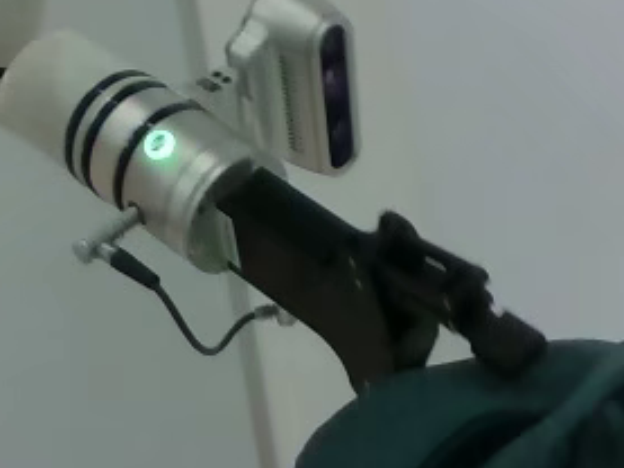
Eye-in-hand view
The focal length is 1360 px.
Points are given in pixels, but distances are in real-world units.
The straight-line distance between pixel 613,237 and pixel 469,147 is 0.171 m.
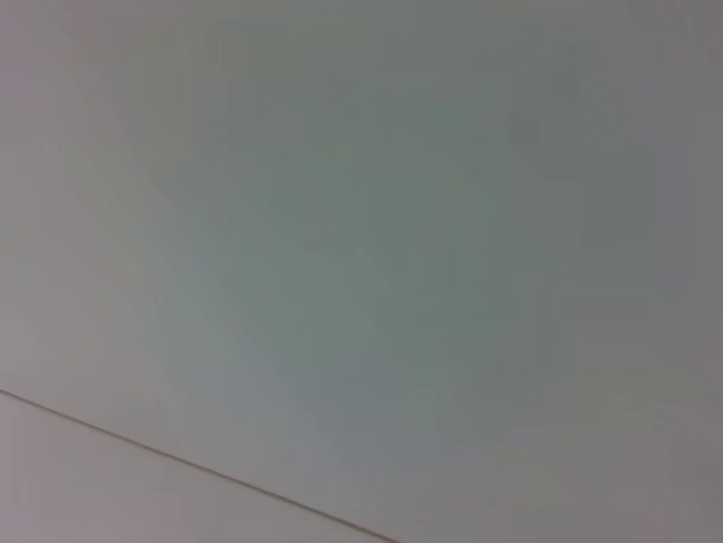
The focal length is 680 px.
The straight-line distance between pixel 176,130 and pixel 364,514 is 0.302 m.
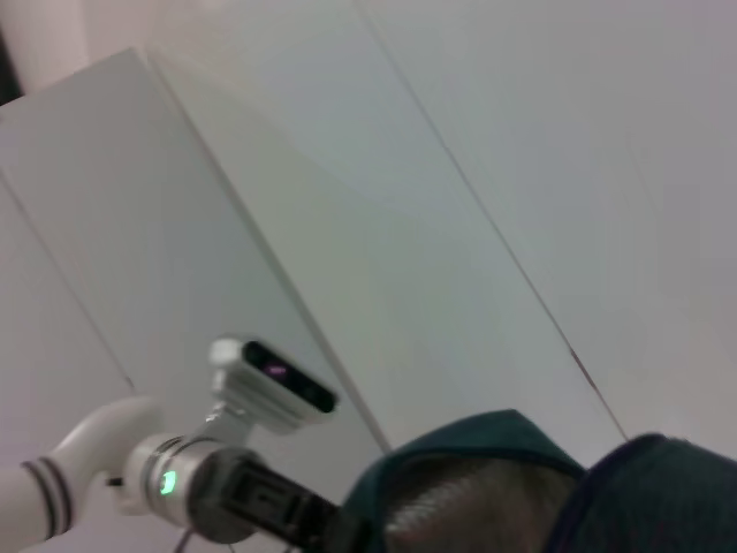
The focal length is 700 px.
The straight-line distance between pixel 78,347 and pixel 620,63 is 1.174 m.
